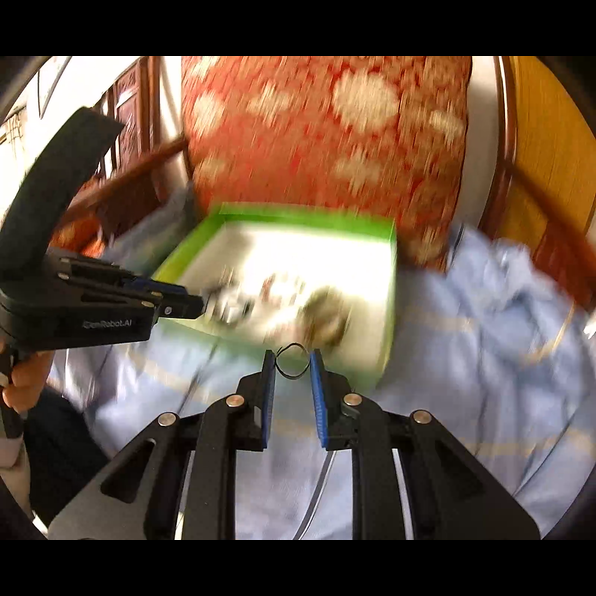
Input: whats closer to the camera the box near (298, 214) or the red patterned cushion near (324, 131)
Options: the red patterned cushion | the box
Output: the red patterned cushion
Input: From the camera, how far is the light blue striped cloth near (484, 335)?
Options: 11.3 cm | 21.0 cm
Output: 21.0 cm
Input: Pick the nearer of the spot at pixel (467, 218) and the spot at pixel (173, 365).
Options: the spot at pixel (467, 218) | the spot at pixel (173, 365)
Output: the spot at pixel (173, 365)
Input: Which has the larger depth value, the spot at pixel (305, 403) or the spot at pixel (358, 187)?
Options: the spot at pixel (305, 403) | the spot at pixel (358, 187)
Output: the spot at pixel (358, 187)
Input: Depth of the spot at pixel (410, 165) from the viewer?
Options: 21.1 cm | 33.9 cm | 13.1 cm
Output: 21.1 cm
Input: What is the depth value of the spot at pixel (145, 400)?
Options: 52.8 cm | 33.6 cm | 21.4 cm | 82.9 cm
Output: 21.4 cm
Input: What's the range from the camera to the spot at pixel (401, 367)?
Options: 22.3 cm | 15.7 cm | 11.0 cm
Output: 22.3 cm
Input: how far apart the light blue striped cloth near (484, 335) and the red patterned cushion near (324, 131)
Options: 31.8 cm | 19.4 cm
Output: 31.8 cm
